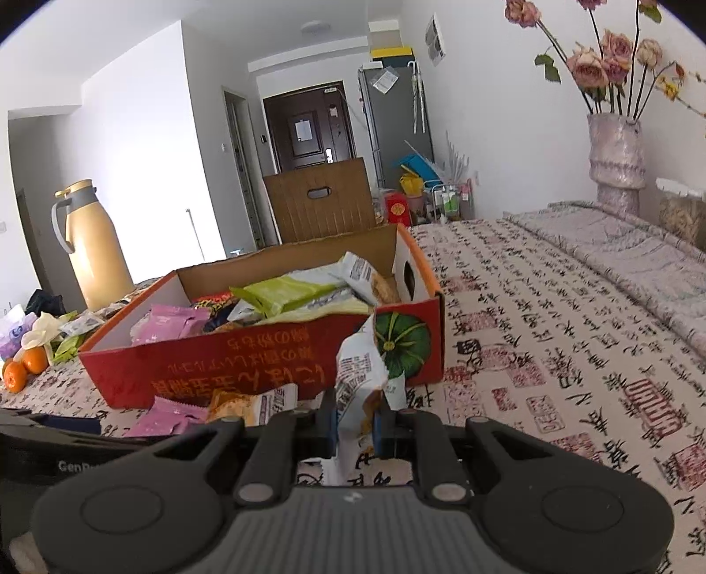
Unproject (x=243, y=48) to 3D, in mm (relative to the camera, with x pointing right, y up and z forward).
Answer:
(-1362, 3330, 2848)

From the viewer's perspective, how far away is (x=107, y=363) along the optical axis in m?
0.230

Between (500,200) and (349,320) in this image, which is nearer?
(349,320)

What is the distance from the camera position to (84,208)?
528 mm

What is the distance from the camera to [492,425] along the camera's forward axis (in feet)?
0.269

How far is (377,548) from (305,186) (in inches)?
49.45

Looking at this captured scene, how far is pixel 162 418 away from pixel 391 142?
3057 millimetres

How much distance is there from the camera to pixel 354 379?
4.70 inches

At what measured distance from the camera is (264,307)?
263 mm

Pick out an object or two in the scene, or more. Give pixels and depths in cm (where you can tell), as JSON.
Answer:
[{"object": "jar", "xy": [681, 217]}, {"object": "white snack packet", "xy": [360, 375], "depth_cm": 12.0}]

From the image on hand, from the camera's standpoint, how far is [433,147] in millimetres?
2623

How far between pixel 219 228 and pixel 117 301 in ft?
7.684

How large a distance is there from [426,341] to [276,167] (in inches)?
191.18

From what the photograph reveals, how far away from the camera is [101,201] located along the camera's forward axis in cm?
243.6

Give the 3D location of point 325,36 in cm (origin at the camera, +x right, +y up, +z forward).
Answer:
(-36.9, 360.1, 302.7)

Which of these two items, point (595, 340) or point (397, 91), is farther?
point (397, 91)

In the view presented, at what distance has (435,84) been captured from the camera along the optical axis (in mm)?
2025

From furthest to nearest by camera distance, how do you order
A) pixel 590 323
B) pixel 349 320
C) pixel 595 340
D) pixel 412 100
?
pixel 412 100
pixel 590 323
pixel 595 340
pixel 349 320
